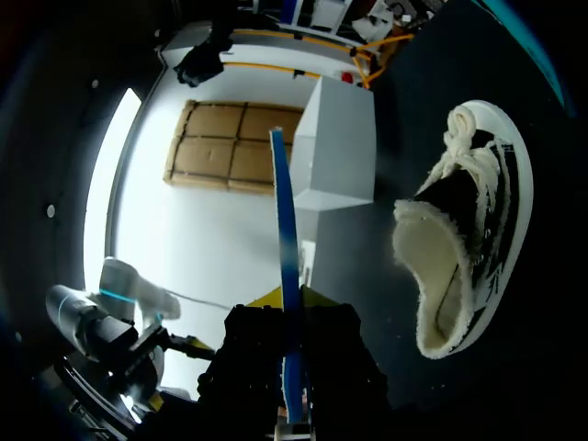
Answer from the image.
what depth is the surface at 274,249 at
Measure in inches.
I'd estimate 61.6 in.
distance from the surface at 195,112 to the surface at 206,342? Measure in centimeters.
Just about 213.7 cm.
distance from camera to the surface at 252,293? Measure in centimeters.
Approximately 151.9 cm.
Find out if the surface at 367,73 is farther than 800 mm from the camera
Yes
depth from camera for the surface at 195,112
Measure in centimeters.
Looks like 142.1 cm.
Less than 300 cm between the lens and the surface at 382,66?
Yes
